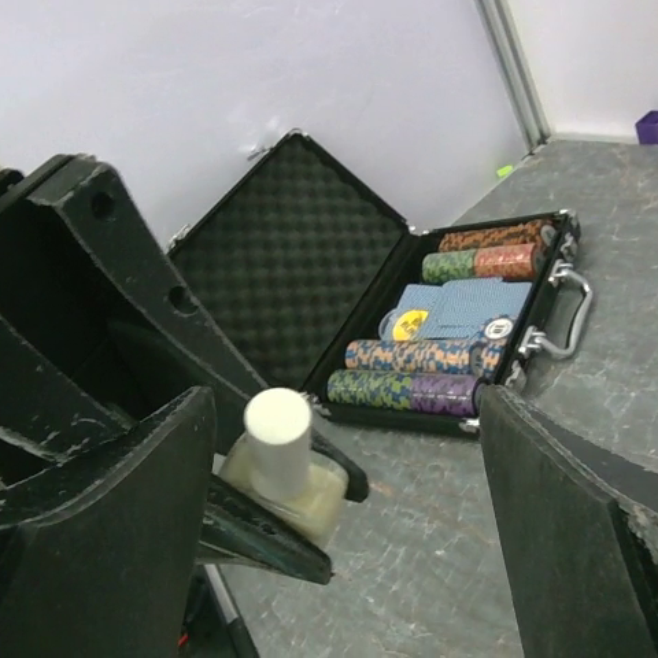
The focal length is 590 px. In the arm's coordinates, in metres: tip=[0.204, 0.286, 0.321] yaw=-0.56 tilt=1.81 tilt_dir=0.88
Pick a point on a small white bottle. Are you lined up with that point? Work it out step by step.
Small white bottle: at (291, 479)
Where the gripper would land, going straight down: below the image
Error right in the image ~ -0.022 m
Error up in the image ~ -0.009 m (measured parallel to the ground, though from here the point appears above the landing spot)
Image right, in the arm's axes = (cos(yaw), sin(yaw)) = (cos(-0.56), sin(-0.56)) = (0.847, -0.531)
Image up, in the arm's axes = (-sin(yaw), cos(yaw)) = (0.531, 0.847)
Move = error right * image right + error up * image up = -0.022 * (0.847, -0.531) + (-0.009) * (0.531, 0.847) = (-0.023, 0.004) m
Target = tip + move = (0.204, 0.286) + (-0.023, 0.004) = (0.181, 0.290) m
Length of the move = sqrt((-0.023)**2 + 0.004**2) = 0.023 m
Lined up (within 0.02 m)? 0.023 >= 0.02, so no
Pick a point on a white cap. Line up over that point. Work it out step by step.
White cap: at (278, 414)
Where the gripper would land, going straight down: below the image
Error right in the image ~ -0.014 m
Error up in the image ~ -0.008 m (measured parallel to the ground, though from here the point appears above the landing spot)
Image right, in the arm's axes = (cos(yaw), sin(yaw)) = (cos(-0.56), sin(-0.56)) = (0.847, -0.531)
Image up, in the arm's axes = (-sin(yaw), cos(yaw)) = (0.531, 0.847)
Move = error right * image right + error up * image up = -0.014 * (0.847, -0.531) + (-0.008) * (0.531, 0.847) = (-0.016, 0.001) m
Target = tip + move = (0.204, 0.286) + (-0.016, 0.001) = (0.188, 0.287) m
Length of the move = sqrt((-0.016)**2 + 0.001**2) = 0.016 m
Lined up already (within 0.02 m)? 0.016 < 0.02, so yes
